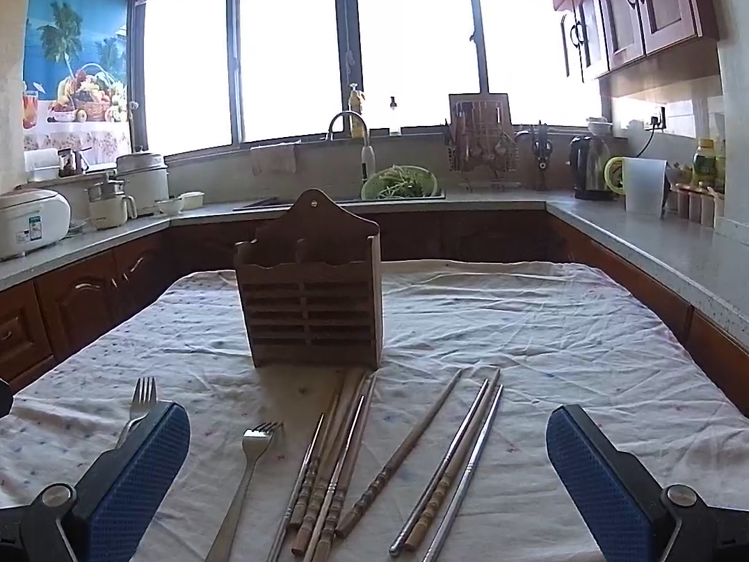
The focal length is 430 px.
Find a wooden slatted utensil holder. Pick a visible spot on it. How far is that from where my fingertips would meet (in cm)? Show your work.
Where the fingertips would meet: at (369, 398), depth: about 12.9 cm
Wooden slatted utensil holder: at (308, 275), depth: about 42.9 cm
Ahead = object depth - fingertip depth = 42.9 - 12.9 = 30.0 cm
Right of the fingertips: about -5.9 cm
Down from the fingertips: about -4.1 cm
Straight-line distance = sqrt(ahead^2 + right^2 + down^2) = sqrt(30.0^2 + (-5.9)^2 + (-4.1)^2) = 30.8 cm
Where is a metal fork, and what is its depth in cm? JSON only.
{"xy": [254, 442], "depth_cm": 31.1}
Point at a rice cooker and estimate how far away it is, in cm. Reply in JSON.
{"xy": [22, 222], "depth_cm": 106.8}
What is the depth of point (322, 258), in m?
0.468
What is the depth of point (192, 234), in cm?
159.6
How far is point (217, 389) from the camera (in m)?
0.416
